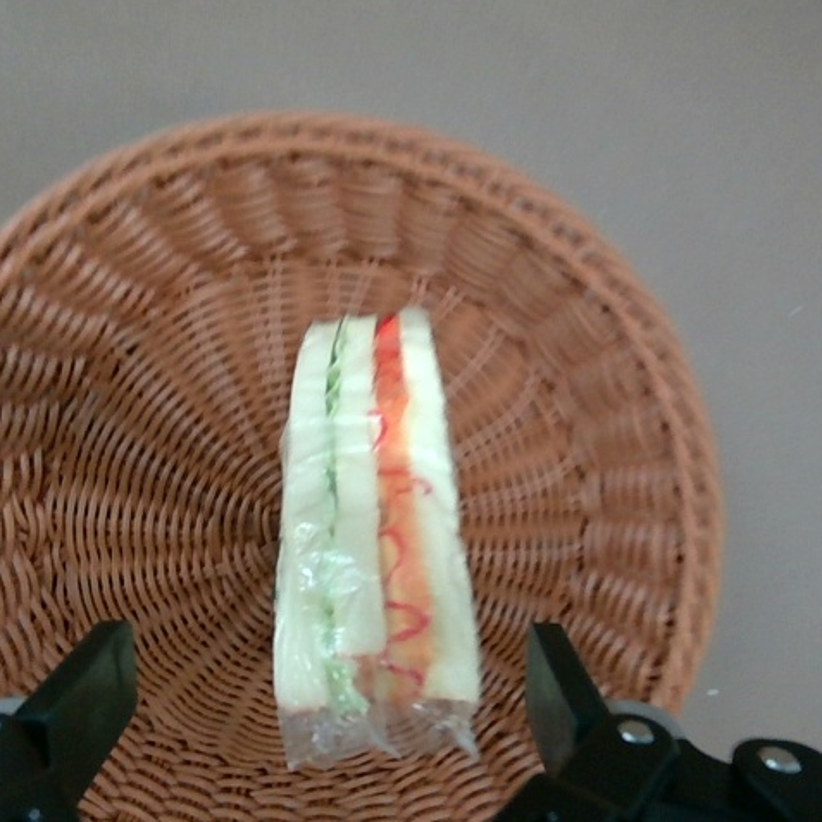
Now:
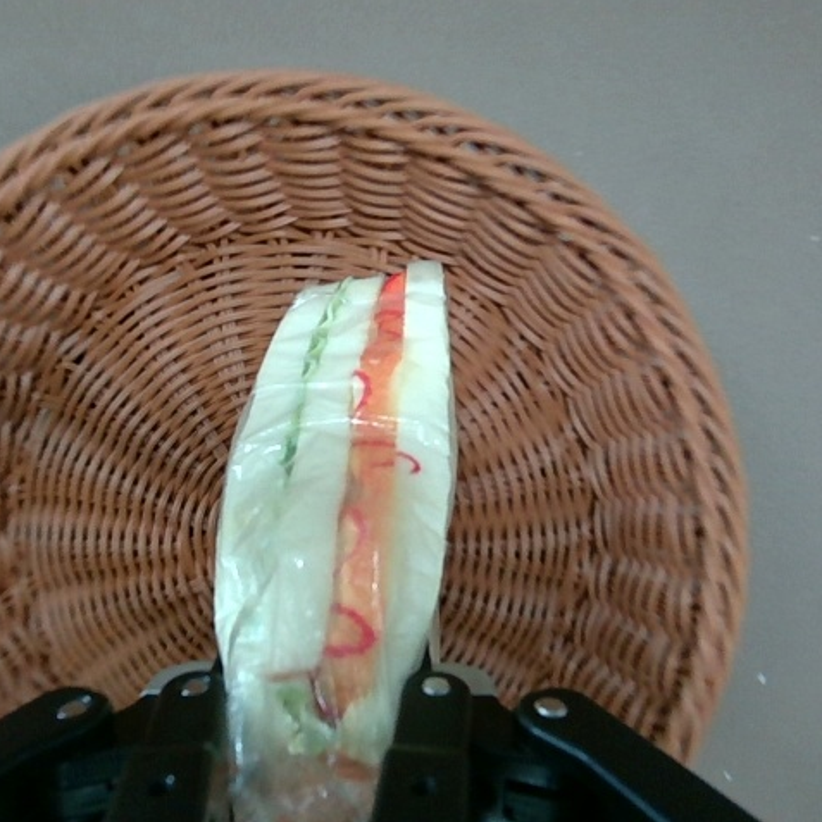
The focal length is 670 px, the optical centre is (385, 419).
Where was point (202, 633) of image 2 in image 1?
[222, 613]
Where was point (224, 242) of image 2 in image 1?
[278, 258]
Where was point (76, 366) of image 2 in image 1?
[128, 356]
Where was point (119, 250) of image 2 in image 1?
[183, 256]
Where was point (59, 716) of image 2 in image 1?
on the gripper
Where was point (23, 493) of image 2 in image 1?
[63, 470]
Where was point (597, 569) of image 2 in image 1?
[583, 583]
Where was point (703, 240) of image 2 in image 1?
[702, 301]
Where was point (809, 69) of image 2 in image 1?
[804, 163]
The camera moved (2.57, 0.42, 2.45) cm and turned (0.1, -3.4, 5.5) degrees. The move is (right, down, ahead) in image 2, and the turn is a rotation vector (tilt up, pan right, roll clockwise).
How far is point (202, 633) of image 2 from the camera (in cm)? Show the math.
Same point in image 1: (222, 613)
Lens distortion: small
With the camera's turn undone = (222, 613) rotated by (-0.1, 3.4, -5.5) degrees = (282, 625)
Shift in x = 282 - 202 = 80 px
Pixels from centre = 282 - 385 = -103 px
Depth = (focal length * move right - pixels from centre * move ahead) / shift = (670 * 2.57 - (-103) * 2.45) / 80 = (1721.9 - (-252.35)) / 80 = 1974.25 / 80 = 24.7 cm
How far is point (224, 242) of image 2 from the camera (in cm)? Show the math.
Same point in image 1: (278, 258)
Lens distortion: small
With the camera's turn undone = (278, 258) rotated by (-0.1, 3.4, -5.5) degrees = (304, 270)
Shift in x = 304 - 224 = 80 px
Pixels from centre = 304 - 385 = -81 px
Depth = (focal length * move right - pixels from centre * move ahead) / shift = (670 * 2.57 - (-81) * 2.45) / 80 = (1721.9 - (-198.45)) / 80 = 1920.35 / 80 = 24.0 cm
